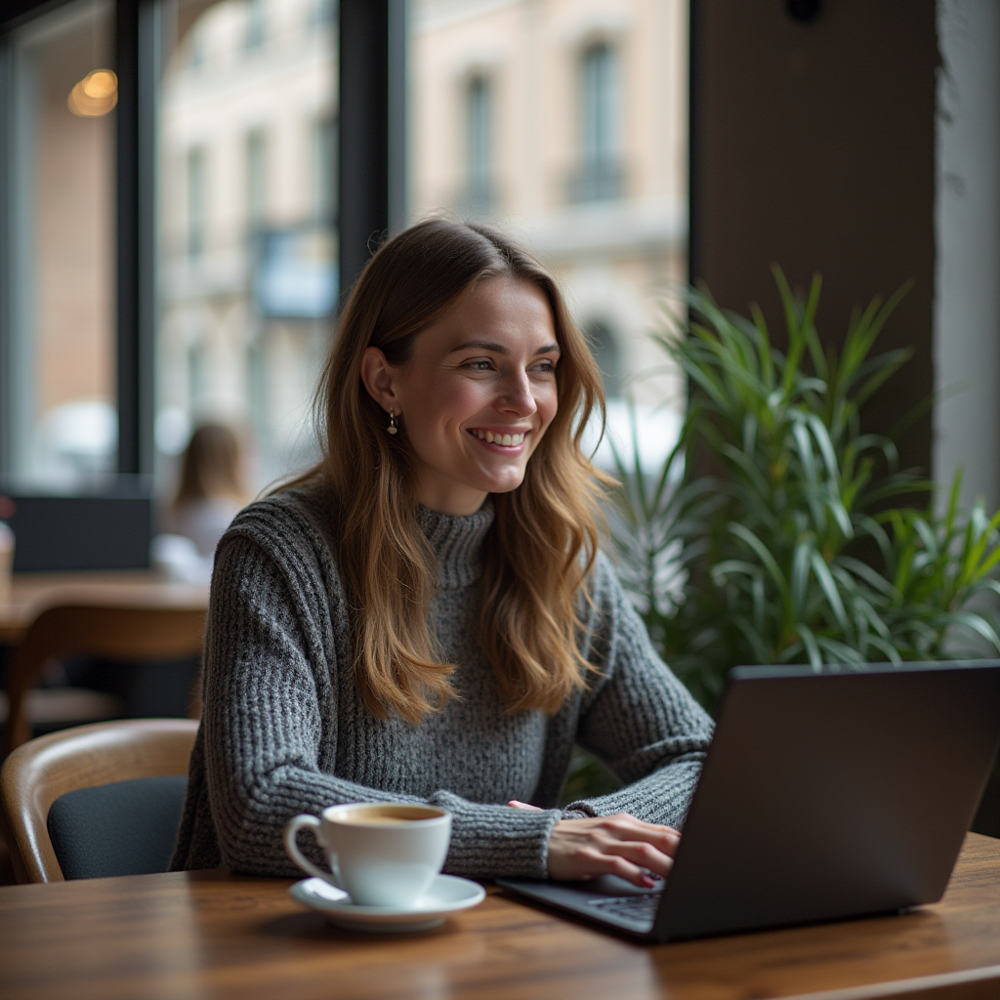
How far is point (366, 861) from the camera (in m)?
0.981
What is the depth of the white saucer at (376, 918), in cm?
98.8
